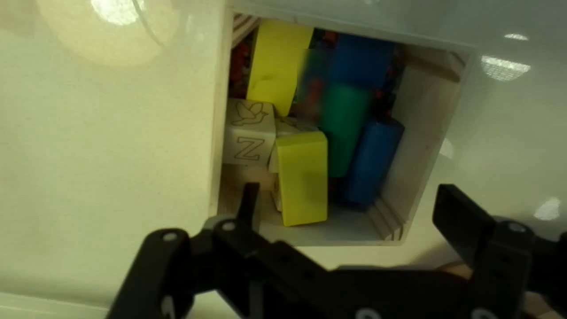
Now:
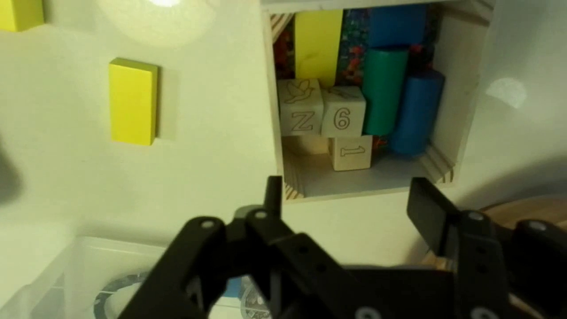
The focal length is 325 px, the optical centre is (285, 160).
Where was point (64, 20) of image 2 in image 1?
out of view
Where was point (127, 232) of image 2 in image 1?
[34, 284]
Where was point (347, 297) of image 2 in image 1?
on the gripper
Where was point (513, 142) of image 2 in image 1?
hidden
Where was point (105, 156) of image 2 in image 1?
[19, 188]
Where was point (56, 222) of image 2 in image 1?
out of view
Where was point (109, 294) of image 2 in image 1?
out of view
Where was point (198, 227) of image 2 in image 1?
on the gripper
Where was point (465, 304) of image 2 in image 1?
on the gripper
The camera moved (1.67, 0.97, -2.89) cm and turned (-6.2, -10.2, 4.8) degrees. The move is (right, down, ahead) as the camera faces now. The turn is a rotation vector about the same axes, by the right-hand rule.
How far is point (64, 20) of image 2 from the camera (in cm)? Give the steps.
Match in image 1: out of view, so can't triangulate
Depth ≈ 21.4 cm
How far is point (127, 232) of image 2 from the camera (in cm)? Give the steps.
Match in image 1: (34, 284)
Lens distortion: small
With the camera's turn undone = (34, 284) rotated by (6.2, 10.2, -4.8) degrees = (130, 250)
Parallax in y = 250 - 232 = 18 px
Pixels from centre = 250 - 160 = 90 px
Depth = (focal length * move down - pixels from centre * move ahead) / parallax = (325 * 0.97 - 90 * (-2.89)) / 18 = (315.25 - (-260.1)) / 18 = 575.35 / 18 = 32.0 cm
